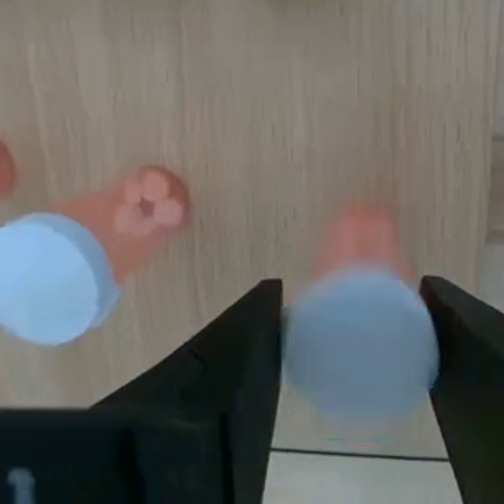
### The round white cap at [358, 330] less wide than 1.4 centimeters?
no

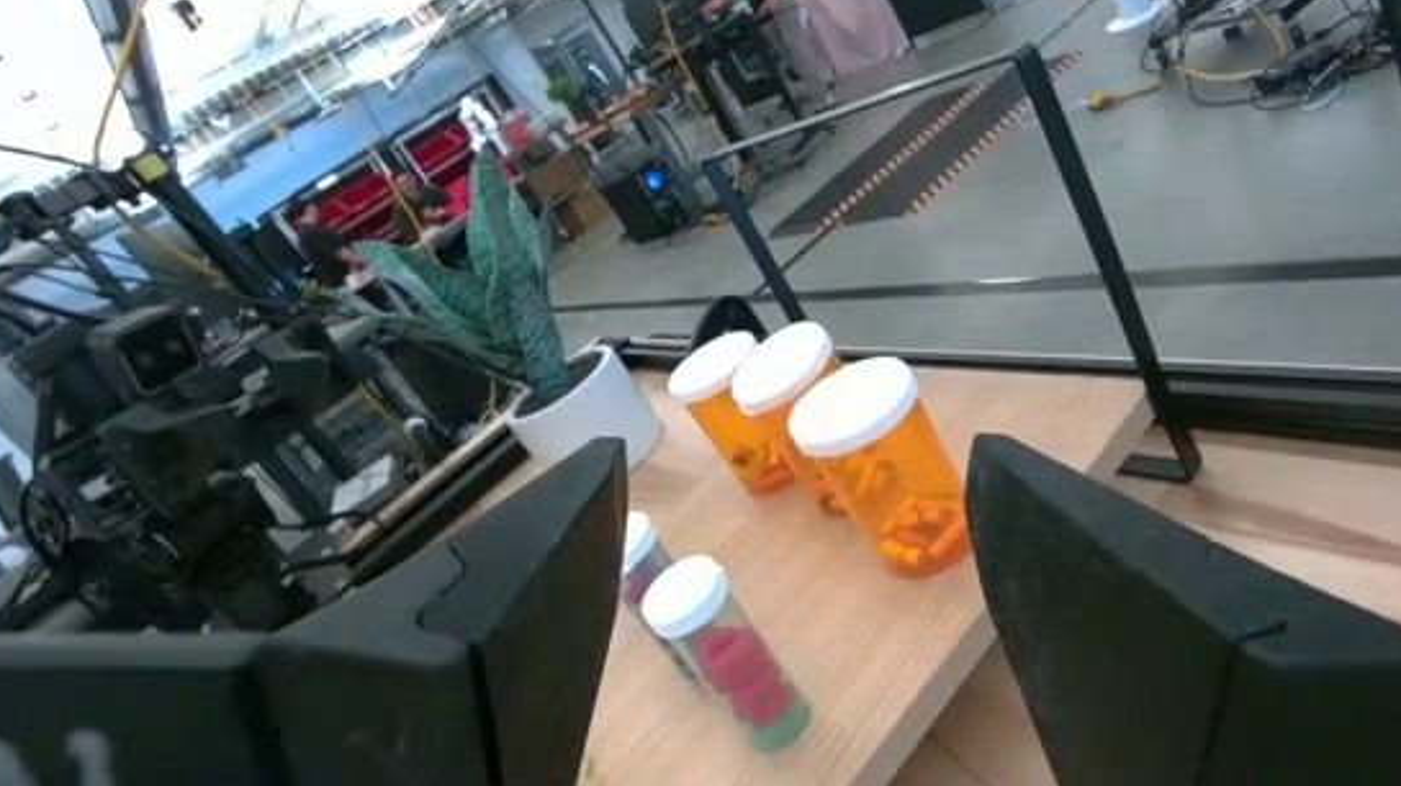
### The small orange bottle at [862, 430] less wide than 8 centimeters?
yes

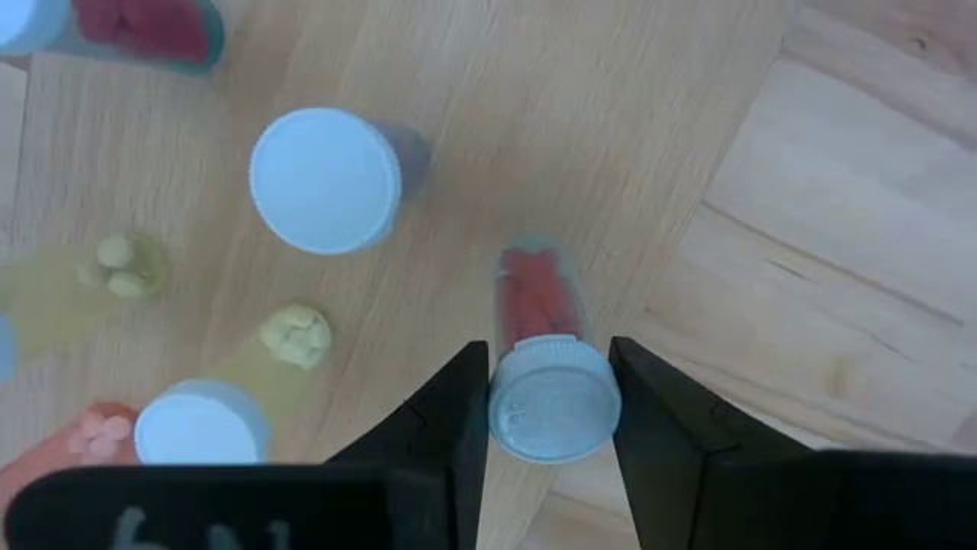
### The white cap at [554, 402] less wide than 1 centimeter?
no

